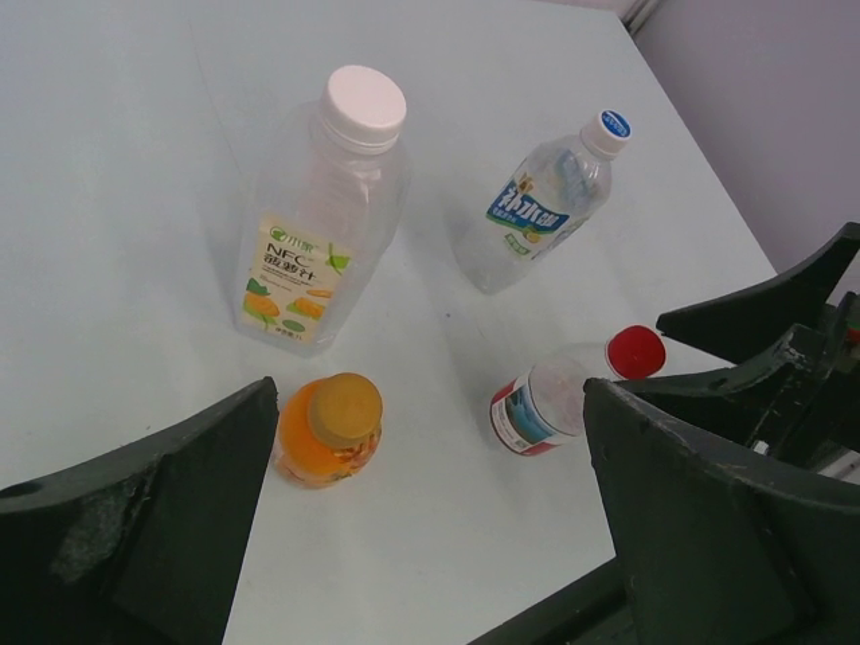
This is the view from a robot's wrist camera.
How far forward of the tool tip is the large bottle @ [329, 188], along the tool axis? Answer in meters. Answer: roughly 0.133 meters
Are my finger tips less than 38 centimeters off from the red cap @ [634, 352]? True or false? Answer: true
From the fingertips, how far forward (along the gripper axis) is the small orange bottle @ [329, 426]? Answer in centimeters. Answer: roughly 5.7 centimeters
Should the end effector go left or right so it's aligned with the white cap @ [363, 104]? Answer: left
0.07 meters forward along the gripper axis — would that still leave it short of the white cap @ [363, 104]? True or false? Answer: true
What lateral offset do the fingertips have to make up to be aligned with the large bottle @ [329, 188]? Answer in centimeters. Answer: 4.9 centimeters to the left
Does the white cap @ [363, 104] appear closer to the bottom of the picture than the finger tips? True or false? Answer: false
